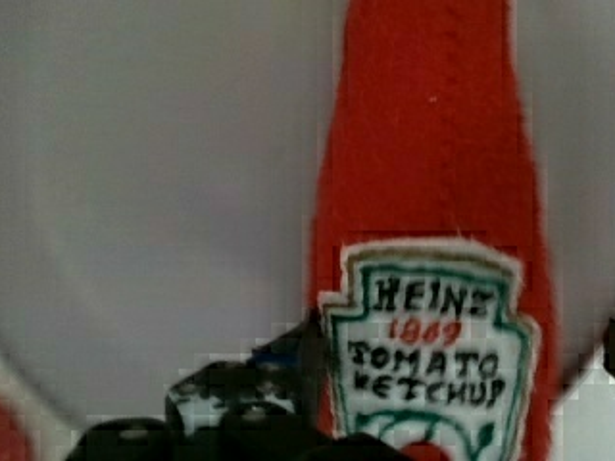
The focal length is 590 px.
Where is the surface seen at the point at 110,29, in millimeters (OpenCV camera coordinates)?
(-64, -66, 199)

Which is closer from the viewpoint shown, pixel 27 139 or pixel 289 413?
pixel 289 413

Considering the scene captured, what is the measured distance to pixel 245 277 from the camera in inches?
7.80

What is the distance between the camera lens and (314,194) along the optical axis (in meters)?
0.20

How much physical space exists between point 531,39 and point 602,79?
0.089 feet

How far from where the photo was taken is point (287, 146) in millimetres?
196

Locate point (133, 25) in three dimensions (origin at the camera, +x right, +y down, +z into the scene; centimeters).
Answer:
(-5.7, -6.7, 19.9)

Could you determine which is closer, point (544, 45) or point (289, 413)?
point (289, 413)

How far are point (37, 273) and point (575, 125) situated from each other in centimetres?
18.3

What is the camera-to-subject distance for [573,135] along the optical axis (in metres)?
0.19

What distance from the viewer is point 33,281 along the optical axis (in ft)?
0.67

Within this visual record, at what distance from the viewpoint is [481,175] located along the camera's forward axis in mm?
163

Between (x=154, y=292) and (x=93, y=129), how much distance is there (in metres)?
0.06

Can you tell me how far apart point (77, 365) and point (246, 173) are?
84 millimetres

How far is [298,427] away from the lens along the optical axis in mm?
99

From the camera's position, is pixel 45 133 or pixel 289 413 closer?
pixel 289 413

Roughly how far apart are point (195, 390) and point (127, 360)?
0.10 m

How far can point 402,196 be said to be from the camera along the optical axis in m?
0.16

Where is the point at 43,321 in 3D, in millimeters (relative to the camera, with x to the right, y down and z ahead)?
(-87, 30, 203)

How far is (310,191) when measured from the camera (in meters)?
0.20

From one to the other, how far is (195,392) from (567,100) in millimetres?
150
